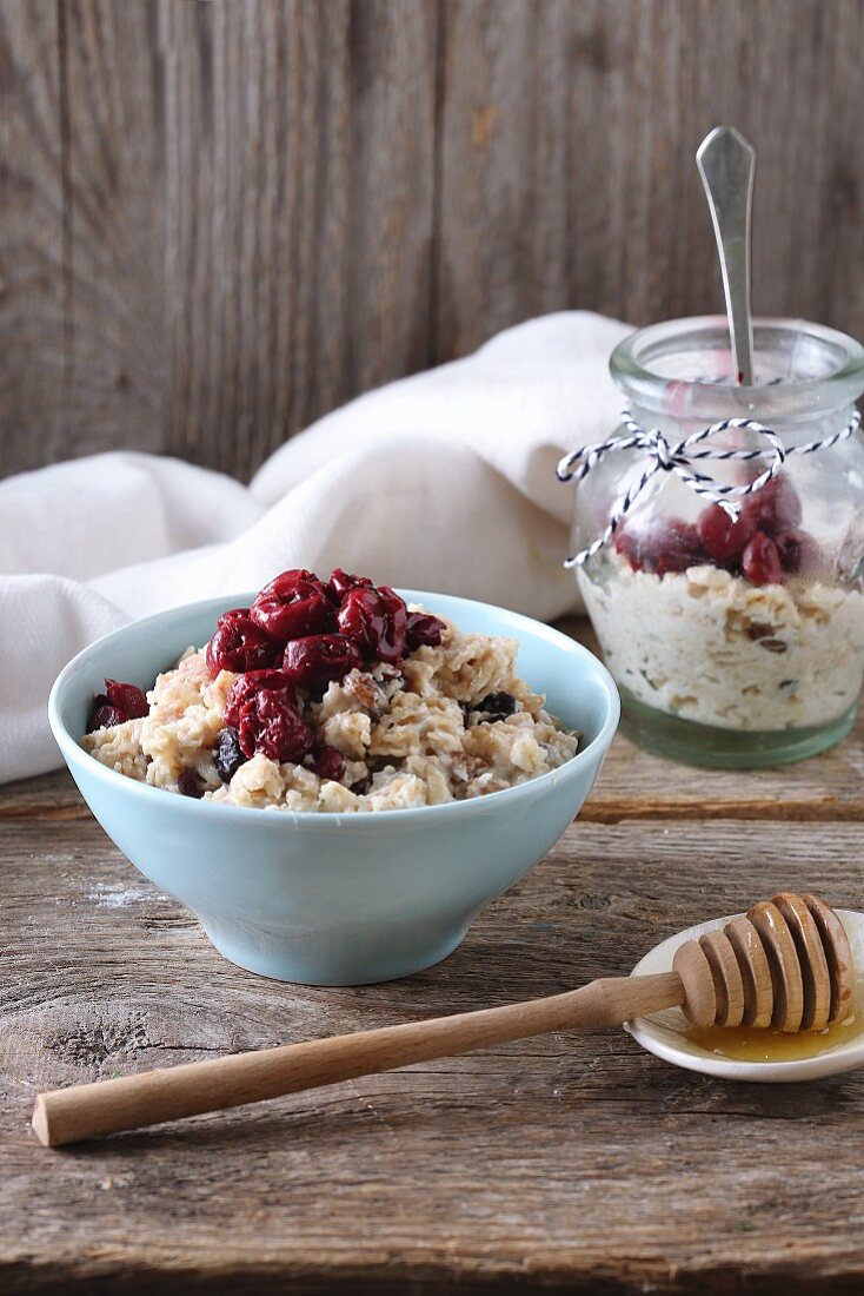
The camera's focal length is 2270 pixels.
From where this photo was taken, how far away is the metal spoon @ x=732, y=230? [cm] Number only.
63.8
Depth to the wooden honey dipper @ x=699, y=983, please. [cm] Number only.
50.3
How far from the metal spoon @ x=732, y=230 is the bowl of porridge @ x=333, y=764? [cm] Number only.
22.1
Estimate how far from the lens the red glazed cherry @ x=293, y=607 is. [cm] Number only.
53.0
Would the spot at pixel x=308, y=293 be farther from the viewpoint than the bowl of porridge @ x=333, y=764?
Yes.
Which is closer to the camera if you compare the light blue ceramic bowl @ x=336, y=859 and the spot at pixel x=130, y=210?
light blue ceramic bowl @ x=336, y=859
